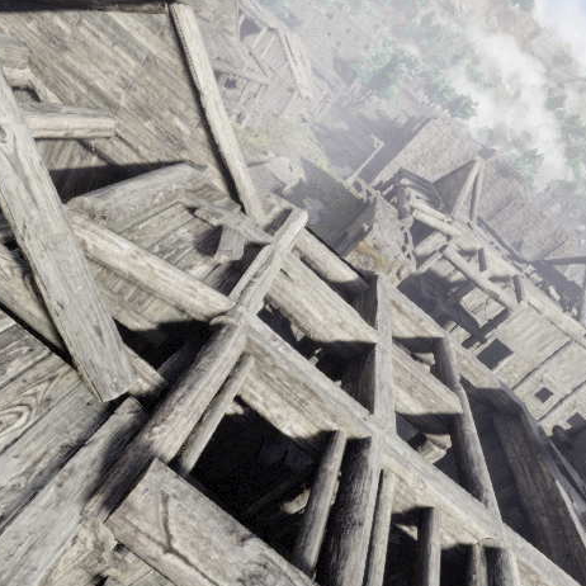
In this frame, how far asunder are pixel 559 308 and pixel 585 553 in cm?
1804

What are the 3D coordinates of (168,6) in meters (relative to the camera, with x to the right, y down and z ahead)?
(-2.24, -5.13, 6.74)

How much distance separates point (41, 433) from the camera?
3.37 m

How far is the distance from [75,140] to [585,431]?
52.4ft

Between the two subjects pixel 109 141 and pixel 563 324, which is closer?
pixel 109 141

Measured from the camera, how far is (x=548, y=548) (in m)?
7.38

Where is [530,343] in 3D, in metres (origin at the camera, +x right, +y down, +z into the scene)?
(13.01, 2.61, 22.73)

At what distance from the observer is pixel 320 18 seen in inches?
2592

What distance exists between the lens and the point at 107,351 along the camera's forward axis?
3735 millimetres

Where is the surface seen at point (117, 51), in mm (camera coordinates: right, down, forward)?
(-3339, -4601, 7229)

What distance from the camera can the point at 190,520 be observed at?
3227mm

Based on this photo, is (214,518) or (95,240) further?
(95,240)

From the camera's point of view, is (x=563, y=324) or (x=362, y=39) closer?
(x=563, y=324)

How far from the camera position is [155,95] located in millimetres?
7379

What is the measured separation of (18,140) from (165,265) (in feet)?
6.83

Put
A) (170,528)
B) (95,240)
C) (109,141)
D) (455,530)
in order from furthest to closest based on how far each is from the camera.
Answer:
(109,141) → (455,530) → (95,240) → (170,528)

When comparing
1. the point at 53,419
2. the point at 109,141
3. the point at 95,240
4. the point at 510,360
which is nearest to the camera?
the point at 53,419

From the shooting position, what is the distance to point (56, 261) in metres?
3.42

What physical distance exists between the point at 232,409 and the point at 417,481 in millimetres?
4034

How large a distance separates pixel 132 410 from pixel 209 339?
1.13 meters

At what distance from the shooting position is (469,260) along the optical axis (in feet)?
70.0

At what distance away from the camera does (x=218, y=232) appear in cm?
661

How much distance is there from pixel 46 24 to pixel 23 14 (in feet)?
1.73
